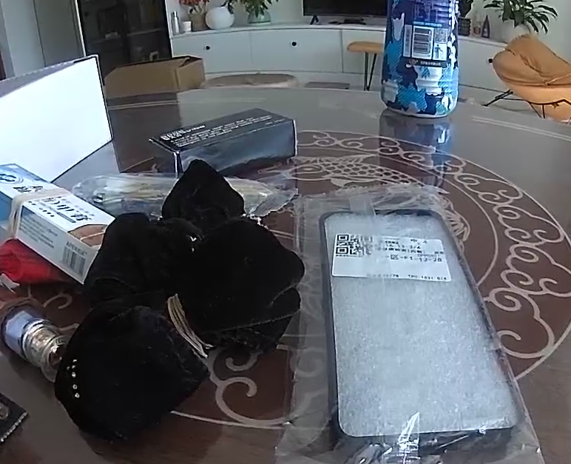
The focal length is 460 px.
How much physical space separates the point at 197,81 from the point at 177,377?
308.6cm

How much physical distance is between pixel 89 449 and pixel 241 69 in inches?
123.13

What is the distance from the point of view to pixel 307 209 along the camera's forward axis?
0.306 m

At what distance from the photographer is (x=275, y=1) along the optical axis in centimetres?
288.5

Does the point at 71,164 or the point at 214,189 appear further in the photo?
the point at 71,164

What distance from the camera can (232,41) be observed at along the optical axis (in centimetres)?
293.7

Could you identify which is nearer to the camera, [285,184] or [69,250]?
[69,250]

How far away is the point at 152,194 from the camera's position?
0.283 metres

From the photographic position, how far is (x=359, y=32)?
104.45 inches

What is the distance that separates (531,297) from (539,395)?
70 millimetres

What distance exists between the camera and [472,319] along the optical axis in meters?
0.189

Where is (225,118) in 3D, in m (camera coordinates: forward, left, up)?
(0.387, 0.052, 0.100)

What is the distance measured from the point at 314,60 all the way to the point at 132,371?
2945 mm

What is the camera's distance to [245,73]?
3021mm

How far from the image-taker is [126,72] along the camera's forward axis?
285.8cm

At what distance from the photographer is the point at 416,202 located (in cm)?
31.1

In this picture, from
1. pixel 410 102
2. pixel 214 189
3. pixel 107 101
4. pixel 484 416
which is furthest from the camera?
pixel 107 101

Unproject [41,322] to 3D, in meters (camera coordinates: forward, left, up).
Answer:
(0.204, 0.124, -0.039)

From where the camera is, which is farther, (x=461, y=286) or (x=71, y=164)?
(x=71, y=164)

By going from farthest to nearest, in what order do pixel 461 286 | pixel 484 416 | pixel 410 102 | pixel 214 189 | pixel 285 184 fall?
pixel 410 102
pixel 285 184
pixel 214 189
pixel 461 286
pixel 484 416

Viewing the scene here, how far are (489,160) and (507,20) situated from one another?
2612 mm

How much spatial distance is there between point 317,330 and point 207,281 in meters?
0.057

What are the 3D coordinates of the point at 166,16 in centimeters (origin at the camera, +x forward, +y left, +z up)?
(303.4, 85.4, 163.8)
